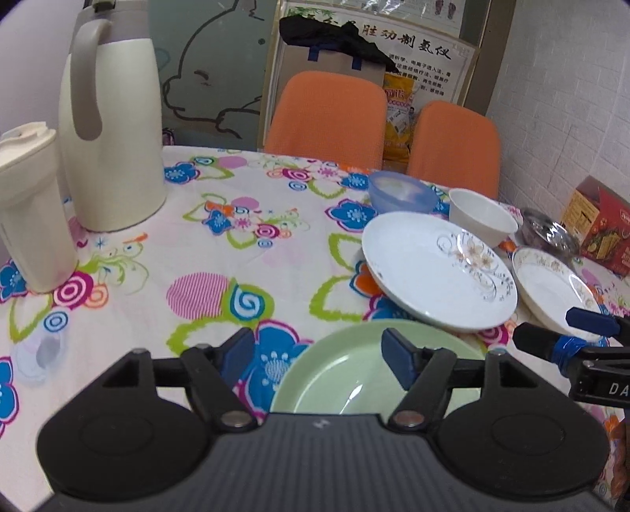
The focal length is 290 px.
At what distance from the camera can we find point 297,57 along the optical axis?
951 millimetres

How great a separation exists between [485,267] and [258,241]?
0.866ft

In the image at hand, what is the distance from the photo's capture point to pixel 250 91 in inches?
48.78

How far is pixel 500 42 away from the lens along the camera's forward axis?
93.8 cm

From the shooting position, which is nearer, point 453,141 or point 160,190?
point 160,190

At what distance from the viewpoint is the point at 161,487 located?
34 mm

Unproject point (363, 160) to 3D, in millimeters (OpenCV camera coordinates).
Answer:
(118, -313, 869)

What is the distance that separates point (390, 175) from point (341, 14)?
3.658ft

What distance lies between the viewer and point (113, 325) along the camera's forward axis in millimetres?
186

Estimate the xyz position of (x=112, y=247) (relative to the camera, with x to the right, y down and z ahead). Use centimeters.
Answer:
(-22.3, -1.5, 24.9)

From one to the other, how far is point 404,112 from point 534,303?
45.22 inches

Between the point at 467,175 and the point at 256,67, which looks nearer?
the point at 467,175

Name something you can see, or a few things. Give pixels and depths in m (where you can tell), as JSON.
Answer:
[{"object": "thermos", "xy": [114, 130], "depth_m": 0.206}, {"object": "cup", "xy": [31, 212]}, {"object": "green plate", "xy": [354, 374], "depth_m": 0.202}, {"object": "flower plate", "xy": [437, 271], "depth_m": 0.311}]

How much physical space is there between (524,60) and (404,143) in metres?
0.739

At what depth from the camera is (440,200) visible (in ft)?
1.564

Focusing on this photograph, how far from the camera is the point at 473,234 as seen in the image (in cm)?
35.6

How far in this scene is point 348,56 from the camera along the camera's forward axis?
0.952 metres

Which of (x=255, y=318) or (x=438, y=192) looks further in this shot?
(x=438, y=192)
